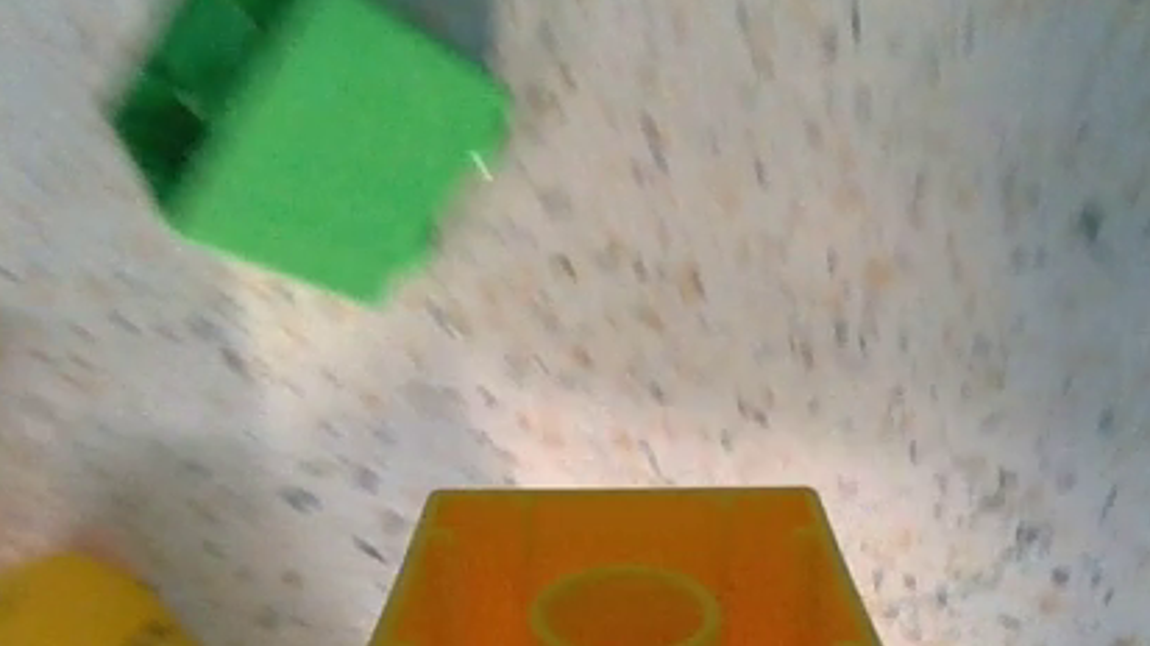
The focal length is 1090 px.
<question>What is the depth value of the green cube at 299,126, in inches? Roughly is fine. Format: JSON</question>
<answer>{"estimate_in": 4}</answer>
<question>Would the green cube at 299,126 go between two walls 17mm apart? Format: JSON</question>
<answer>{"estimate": false}</answer>
